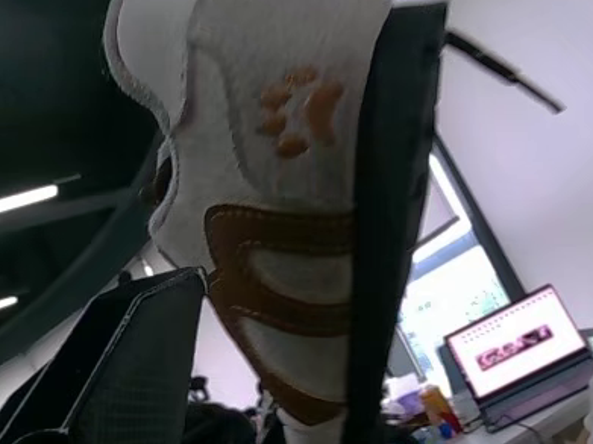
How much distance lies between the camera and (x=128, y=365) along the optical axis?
0.250ft

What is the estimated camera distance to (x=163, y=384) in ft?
0.288

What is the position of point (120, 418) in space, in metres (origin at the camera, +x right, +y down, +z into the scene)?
(-0.021, 0.024, 0.073)

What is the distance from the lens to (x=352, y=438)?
18.9 centimetres

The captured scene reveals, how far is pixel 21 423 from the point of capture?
6.4cm

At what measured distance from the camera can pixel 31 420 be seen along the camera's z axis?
0.212 ft

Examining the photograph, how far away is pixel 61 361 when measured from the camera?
73 millimetres

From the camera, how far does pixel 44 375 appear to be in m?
0.071

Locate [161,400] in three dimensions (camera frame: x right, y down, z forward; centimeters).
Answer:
(-1.9, 2.6, 8.7)

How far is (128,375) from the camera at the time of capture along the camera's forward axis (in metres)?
0.076

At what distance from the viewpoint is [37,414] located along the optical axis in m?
0.065

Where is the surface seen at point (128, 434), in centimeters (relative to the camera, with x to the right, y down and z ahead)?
(-2.1, 2.7, 7.4)
